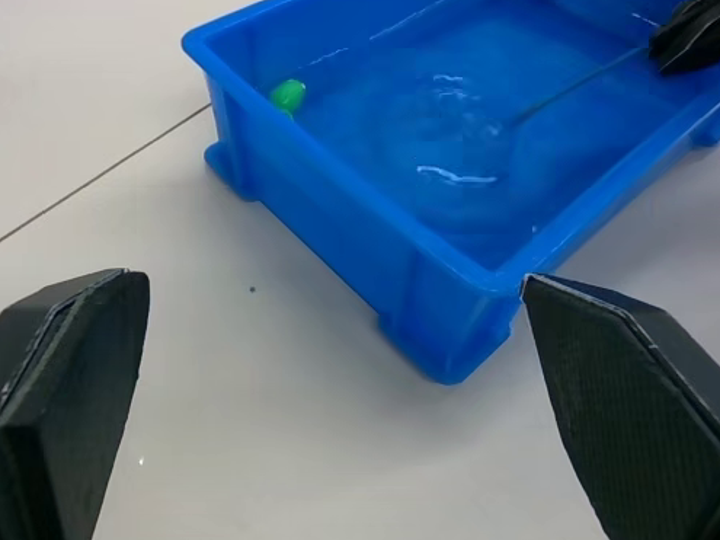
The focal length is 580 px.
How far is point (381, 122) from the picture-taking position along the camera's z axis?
28.8cm

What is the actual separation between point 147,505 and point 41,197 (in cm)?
16.4

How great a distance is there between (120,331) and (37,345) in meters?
0.020

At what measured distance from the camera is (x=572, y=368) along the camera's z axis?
87mm

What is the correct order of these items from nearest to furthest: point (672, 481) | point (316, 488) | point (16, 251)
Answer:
point (672, 481), point (316, 488), point (16, 251)

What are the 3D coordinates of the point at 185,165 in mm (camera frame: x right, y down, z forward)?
(-86, -51, 274)

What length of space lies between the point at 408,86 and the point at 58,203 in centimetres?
18.5

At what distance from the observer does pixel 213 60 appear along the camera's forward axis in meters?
0.215

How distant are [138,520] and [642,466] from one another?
0.133 metres

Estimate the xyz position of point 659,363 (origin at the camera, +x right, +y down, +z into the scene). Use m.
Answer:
(0.035, 0.011, 0.069)

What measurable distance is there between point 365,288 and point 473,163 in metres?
0.094

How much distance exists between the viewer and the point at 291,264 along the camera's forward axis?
0.243m

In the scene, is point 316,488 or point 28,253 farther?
point 28,253

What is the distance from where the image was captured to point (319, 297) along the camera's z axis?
0.769 feet

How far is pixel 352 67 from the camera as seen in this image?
0.988 feet

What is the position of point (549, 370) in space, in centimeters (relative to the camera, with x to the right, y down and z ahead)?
(3.1, 1.6, 9.6)

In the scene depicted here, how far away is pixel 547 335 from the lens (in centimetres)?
9.6

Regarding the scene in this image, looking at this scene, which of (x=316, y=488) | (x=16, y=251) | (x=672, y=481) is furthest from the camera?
(x=16, y=251)

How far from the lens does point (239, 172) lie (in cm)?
24.8

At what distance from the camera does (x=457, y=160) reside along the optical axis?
10.87 inches

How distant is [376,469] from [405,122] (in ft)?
0.565

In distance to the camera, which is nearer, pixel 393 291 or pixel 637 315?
pixel 637 315

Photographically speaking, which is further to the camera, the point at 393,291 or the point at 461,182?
the point at 461,182
